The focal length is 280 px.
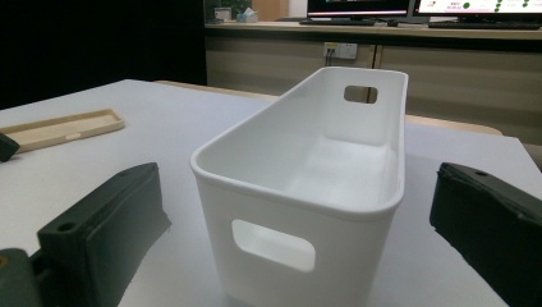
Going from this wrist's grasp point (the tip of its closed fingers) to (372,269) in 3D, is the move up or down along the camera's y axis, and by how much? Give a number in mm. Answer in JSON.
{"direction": "down", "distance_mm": 44}

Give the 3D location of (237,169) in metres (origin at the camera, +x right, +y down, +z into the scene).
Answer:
(-0.022, 0.011, 0.181)

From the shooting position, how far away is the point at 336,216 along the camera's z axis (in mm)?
104

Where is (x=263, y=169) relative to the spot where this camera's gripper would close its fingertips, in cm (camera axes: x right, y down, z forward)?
(-1.4, 0.7, 11.2)

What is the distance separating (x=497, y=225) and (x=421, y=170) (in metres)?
0.262

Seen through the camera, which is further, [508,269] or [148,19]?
[148,19]

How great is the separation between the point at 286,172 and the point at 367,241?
0.173 metres

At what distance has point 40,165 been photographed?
12.79 inches

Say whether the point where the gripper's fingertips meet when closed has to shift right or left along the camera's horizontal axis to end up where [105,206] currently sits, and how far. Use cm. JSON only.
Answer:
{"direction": "left", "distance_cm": 4.6}

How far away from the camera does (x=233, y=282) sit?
0.162m

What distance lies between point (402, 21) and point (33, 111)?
173.1cm

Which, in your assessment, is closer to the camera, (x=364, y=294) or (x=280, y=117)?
(x=364, y=294)

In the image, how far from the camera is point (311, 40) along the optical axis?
1.183 meters

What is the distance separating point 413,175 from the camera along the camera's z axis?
30.4 cm

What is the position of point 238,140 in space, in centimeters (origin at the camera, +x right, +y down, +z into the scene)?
(-2.0, -0.8, 17.5)

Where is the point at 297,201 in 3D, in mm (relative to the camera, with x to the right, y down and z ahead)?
(10, 19, 108)

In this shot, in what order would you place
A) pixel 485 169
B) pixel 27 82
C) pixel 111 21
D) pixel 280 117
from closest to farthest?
pixel 280 117
pixel 485 169
pixel 27 82
pixel 111 21

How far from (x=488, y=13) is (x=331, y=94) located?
156.9cm

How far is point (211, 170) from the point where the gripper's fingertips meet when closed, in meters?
0.058

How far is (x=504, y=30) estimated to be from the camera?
121.0 centimetres

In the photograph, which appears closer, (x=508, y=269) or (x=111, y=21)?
(x=508, y=269)

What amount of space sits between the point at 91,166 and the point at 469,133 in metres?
0.502

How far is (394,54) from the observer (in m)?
1.382

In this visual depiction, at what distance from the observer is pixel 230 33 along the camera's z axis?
1.348 m

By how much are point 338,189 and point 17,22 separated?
57.87 inches

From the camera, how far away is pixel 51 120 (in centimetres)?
43.7

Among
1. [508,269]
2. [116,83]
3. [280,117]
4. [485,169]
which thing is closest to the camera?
[508,269]
